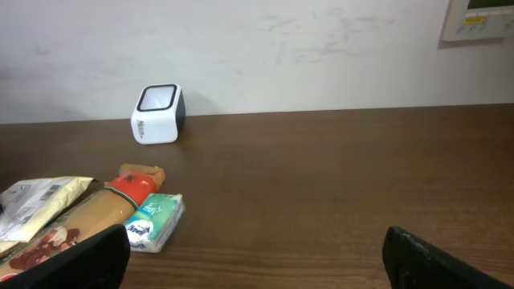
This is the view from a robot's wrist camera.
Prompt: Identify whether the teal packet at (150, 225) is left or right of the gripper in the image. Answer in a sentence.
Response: With the gripper as reference, the teal packet at (150, 225) sits to the left.

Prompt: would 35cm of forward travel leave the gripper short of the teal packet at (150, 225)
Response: Nope

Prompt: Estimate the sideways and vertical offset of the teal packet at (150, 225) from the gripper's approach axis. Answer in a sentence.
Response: The in-plane displacement from the gripper axis to the teal packet at (150, 225) amounts to 12.1cm left and 13.9cm down.

